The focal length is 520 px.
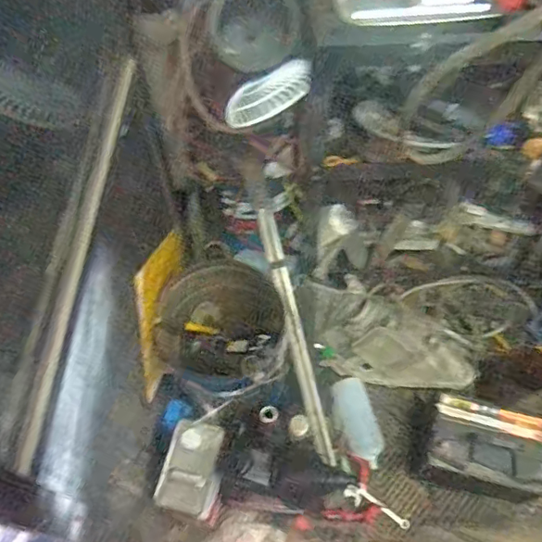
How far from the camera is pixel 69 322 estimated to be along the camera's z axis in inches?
27.60

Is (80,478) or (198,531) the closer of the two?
(80,478)

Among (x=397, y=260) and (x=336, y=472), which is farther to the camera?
(x=397, y=260)

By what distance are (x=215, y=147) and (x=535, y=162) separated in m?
0.75

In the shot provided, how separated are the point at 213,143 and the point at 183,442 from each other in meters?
0.71

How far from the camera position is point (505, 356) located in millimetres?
1484

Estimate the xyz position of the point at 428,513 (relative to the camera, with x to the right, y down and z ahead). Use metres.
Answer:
(0.380, 0.585, 1.259)

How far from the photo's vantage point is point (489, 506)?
1.25 metres

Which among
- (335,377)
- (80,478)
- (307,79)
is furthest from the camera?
(335,377)

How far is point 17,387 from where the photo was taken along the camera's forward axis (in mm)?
632

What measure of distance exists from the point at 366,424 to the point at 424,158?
2.274ft

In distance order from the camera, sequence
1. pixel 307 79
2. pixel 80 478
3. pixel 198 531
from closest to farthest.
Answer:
1. pixel 80 478
2. pixel 307 79
3. pixel 198 531

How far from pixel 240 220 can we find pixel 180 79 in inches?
17.41

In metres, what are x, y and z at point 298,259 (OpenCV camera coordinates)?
(0.079, -0.032, 1.472)

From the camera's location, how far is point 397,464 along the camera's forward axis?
52.04 inches

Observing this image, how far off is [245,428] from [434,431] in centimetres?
43.8

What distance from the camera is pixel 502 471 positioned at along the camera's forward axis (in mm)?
1117

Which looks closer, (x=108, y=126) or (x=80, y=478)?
(x=80, y=478)

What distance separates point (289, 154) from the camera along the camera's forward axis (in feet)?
4.27

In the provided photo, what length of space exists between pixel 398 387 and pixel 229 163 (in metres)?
0.72

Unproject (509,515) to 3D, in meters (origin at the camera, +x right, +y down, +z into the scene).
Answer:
(0.566, 0.581, 1.243)

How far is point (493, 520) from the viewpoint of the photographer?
124.6 centimetres

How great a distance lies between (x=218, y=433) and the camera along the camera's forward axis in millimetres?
1147
